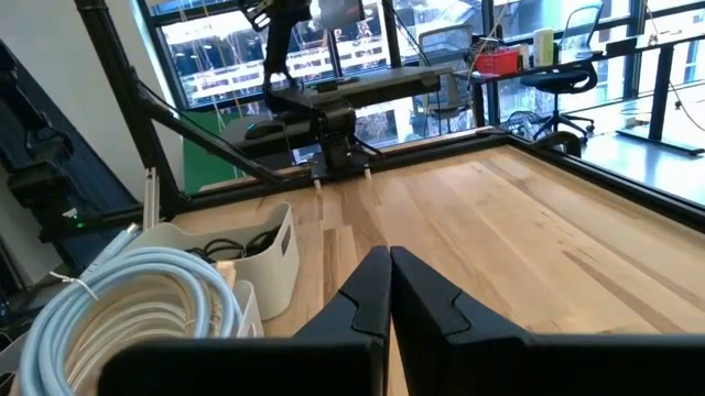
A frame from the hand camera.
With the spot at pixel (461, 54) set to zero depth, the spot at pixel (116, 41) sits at -2452 millimetres.
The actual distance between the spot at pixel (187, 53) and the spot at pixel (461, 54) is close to 2611 millimetres.
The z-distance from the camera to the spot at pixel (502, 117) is 3721 millimetres.
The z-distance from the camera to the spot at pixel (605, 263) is 361 millimetres.
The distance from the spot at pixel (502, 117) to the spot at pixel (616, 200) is 3554 millimetres.
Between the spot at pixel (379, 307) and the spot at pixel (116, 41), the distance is 783 millimetres.
